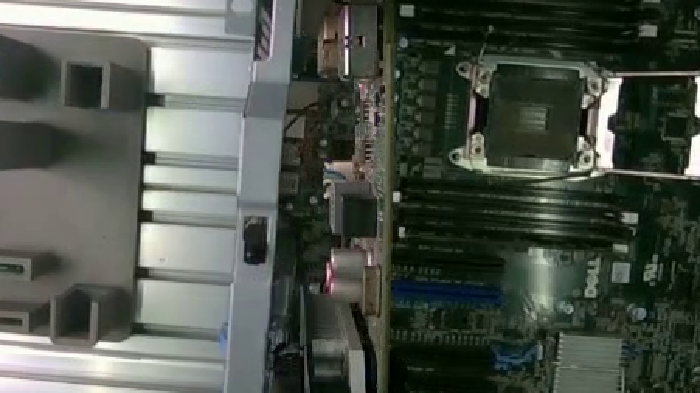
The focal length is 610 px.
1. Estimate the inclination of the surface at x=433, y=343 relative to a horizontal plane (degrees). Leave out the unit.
2
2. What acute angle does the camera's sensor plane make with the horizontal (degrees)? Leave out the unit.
5
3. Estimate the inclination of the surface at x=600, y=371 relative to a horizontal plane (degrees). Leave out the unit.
2
